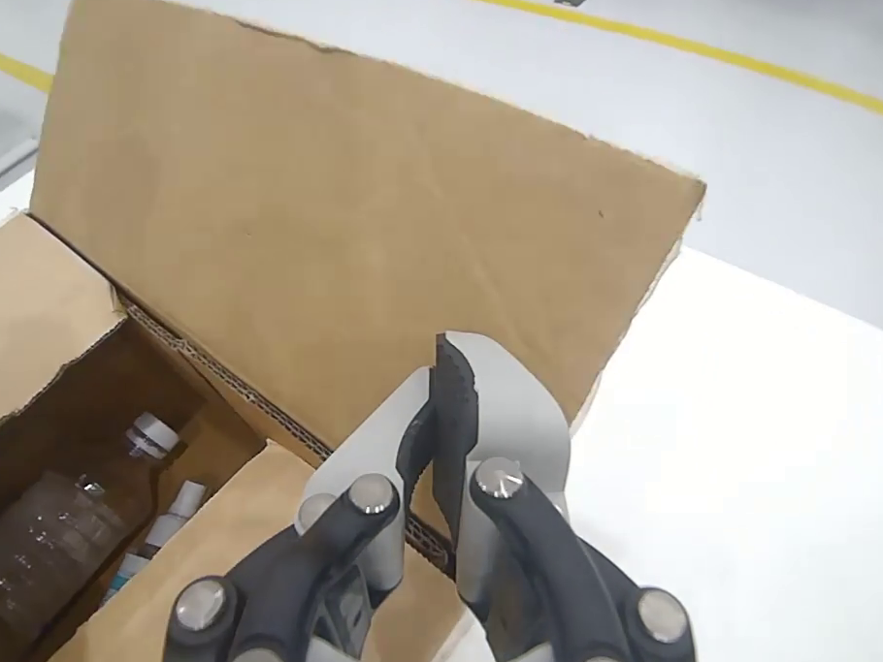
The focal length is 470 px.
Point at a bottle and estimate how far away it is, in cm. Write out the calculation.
Position in the image: (77, 518)
Edges: (32, 485), (110, 557)
Span in pixels = √((110 − 32)² + (557 − 485)²) = 106 px
True span ≈ 6.5 cm
Distance from the camera = focal length × true span ÷ span in pixels = 470 × 6.5 ÷ 106 = 28.8 cm
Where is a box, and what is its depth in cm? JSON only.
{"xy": [258, 227], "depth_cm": 17.7}
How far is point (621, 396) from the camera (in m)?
0.334
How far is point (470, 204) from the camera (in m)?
0.139
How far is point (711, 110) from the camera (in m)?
1.470
